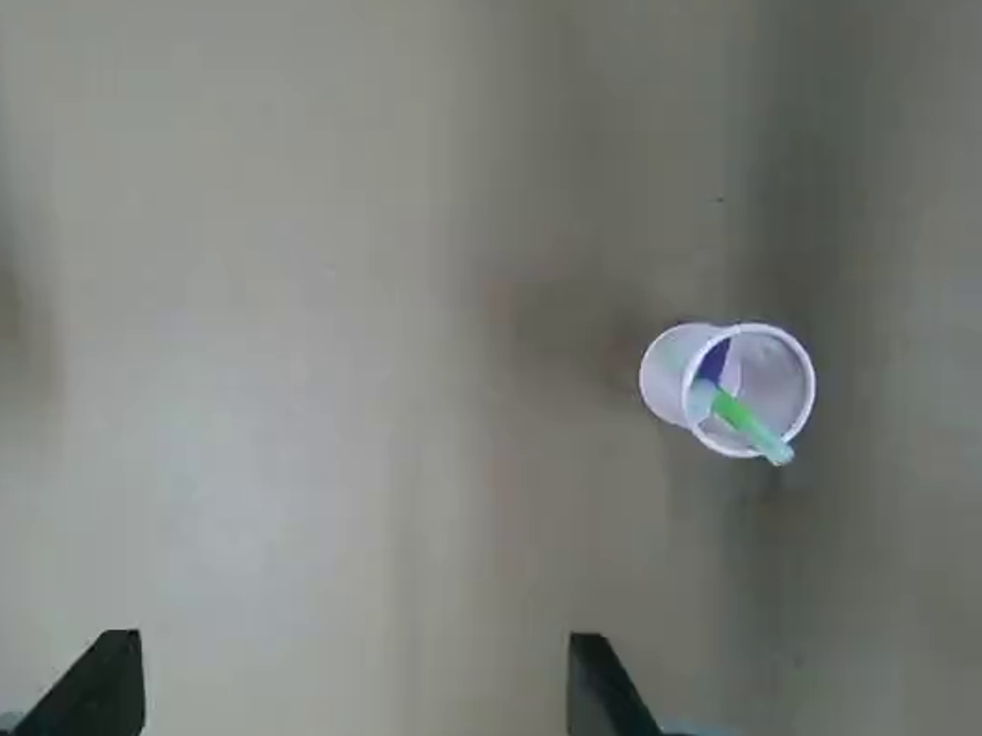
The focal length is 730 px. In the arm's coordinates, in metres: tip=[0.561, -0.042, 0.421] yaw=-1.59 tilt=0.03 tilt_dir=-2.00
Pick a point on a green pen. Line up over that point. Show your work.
Green pen: at (744, 416)
Spot straight below the gripper: (381, 398)
Offset right in the image ≈ 0.244 m
Offset up in the image ≈ 0.000 m
Image right, in the arm's axes = (cos(yaw), sin(yaw)) = (cos(-1.59), sin(-1.59)) = (-0.019, -1.000)
Image up, in the arm's axes = (-sin(yaw), cos(yaw)) = (1.000, -0.019)
Move = offset right * image right + offset up * image up = 0.244 * (-0.019, -1.000) + 0.000 * (1.000, -0.019) = (-0.005, -0.244) m
New position = tip + move = (0.561, -0.042) + (-0.005, -0.244) = (0.556, -0.286) m
Distance to move = sqrt((-0.005)^2 + (-0.244)^2) = 0.244 m
Lined up to begin with (within 0.02 m)? 0.244 >= 0.02, so no
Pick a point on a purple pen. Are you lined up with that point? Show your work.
Purple pen: at (712, 364)
Spot straight below the gripper: (381, 398)
Offset right in the image ≈ 0.242 m
Offset up in the image ≈ 0.031 m
Image right, in the arm's axes = (cos(yaw), sin(yaw)) = (cos(-1.59), sin(-1.59)) = (-0.019, -1.000)
Image up, in the arm's axes = (-sin(yaw), cos(yaw)) = (1.000, -0.019)
Move = offset right * image right + offset up * image up = 0.242 * (-0.019, -1.000) + 0.031 * (1.000, -0.019) = (0.026, -0.243) m
New position = tip + move = (0.561, -0.042) + (0.026, -0.243) = (0.587, -0.285) m
Distance to move = sqrt(0.026^2 + (-0.243)^2) = 0.244 m
Lined up (within 0.02 m)? 0.244 >= 0.02, so no
